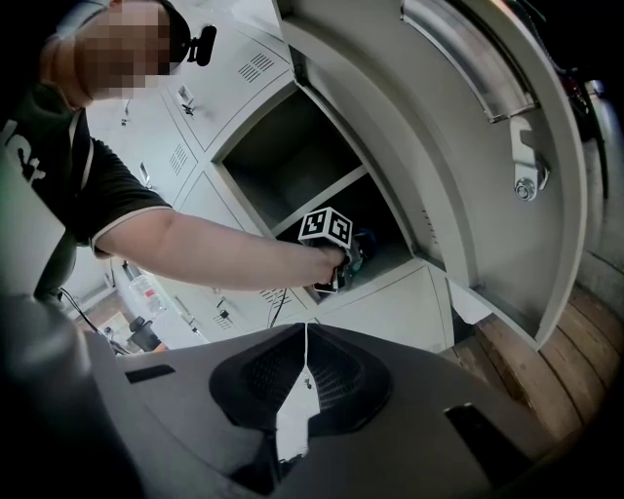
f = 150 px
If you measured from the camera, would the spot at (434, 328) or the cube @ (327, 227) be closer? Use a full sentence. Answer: Looking at the spot at (434, 328) and the cube @ (327, 227), what sits nearer the lens is the cube @ (327, 227).
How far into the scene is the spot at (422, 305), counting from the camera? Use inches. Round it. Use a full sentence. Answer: Relative to the camera, the spot at (422, 305) sits at a depth of 11 inches.
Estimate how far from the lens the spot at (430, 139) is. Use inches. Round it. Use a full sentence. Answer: Judging by eye, the spot at (430, 139) is 3 inches from the camera.
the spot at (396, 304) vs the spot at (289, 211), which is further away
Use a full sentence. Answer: Comparing the spot at (396, 304) with the spot at (289, 211), the object at greater depth is the spot at (289, 211).
